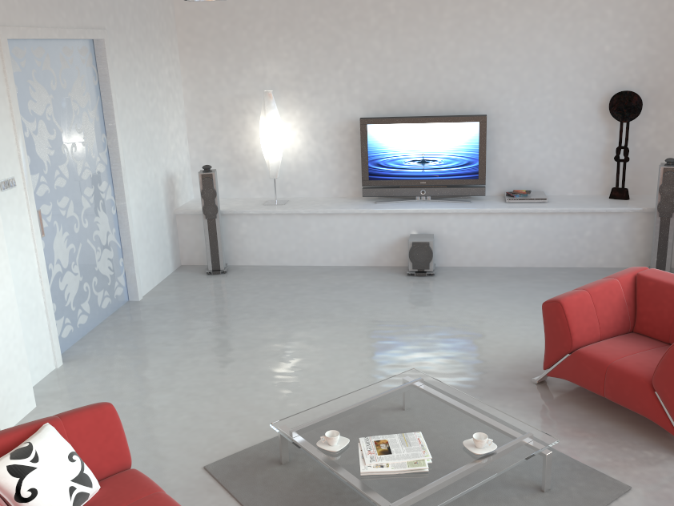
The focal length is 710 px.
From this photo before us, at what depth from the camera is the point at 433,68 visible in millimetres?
7677

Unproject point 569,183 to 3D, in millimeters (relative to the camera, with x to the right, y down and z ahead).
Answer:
(2567, -764, 7795)

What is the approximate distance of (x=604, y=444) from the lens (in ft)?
13.8

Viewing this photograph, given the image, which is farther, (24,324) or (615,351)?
(24,324)

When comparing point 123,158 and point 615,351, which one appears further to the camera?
point 123,158

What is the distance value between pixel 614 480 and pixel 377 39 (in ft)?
17.5

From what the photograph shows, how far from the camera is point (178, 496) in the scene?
154 inches

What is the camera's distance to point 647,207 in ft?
23.3

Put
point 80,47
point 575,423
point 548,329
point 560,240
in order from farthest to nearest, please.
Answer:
point 560,240 → point 80,47 → point 548,329 → point 575,423

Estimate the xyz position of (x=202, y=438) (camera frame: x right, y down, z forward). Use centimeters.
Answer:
(-85, 117, 449)

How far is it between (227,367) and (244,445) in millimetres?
1170

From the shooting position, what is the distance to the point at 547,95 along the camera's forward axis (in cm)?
757

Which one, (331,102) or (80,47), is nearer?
(80,47)

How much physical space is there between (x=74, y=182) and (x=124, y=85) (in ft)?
4.05

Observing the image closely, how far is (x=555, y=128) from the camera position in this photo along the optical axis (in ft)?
25.1

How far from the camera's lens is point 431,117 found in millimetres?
7590

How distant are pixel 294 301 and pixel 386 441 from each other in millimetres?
3196

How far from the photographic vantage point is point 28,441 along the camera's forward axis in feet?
10.4

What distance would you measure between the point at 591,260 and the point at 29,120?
18.0ft

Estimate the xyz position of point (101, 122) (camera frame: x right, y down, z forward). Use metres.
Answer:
(-2.14, -1.19, 6.51)

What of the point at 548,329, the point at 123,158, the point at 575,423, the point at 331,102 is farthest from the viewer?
the point at 331,102

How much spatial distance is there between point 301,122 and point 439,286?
2.52m

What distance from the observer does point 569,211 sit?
7239 mm
